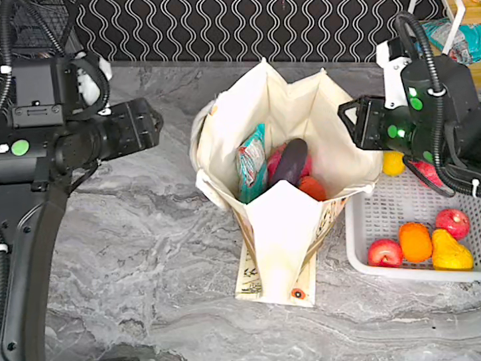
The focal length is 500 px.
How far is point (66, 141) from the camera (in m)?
0.486
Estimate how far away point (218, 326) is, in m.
0.844
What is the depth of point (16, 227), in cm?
43.1
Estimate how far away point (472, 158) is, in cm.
48.5
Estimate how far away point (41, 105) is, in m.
0.513
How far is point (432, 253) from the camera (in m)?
0.881
